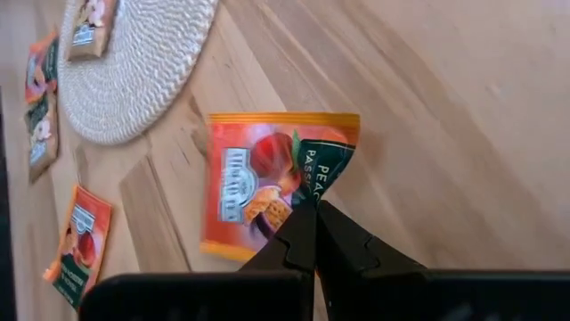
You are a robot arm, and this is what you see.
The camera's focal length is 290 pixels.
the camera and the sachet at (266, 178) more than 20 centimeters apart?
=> no
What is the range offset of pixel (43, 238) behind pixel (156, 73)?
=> The gap is 6.6 centimeters.
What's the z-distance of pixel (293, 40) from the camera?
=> It's about 13.2 centimeters away.
